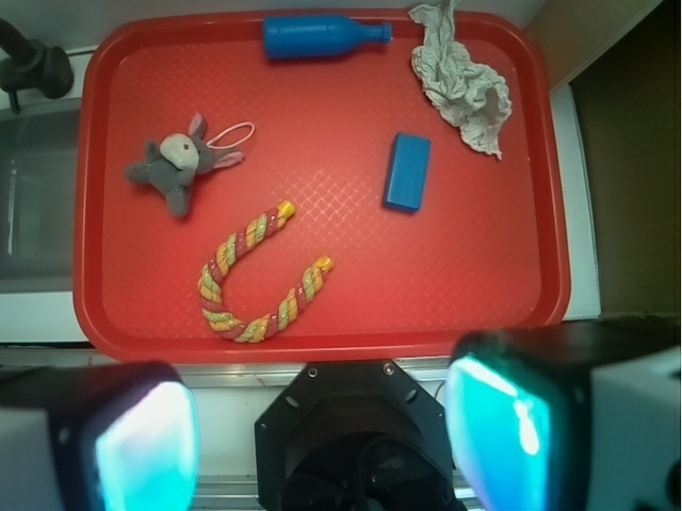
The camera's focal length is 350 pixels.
> What's the minimum gripper opening that fits around the blue block?
0.032 m
> Looking at this photo, what's the depth of the blue bottle?
0.282 m
> Kindly provide the distance between the grey plush toy located at (176,164) and the blue bottle located at (320,37).
0.157 m
> Can you tell how far the blue block is from the camera?
0.279 m
> Sanity check: how long is the blue block really?
0.061 m
> How far off is the blue block located at (408,171) from the red tray located at (320,106)?
0.094 m
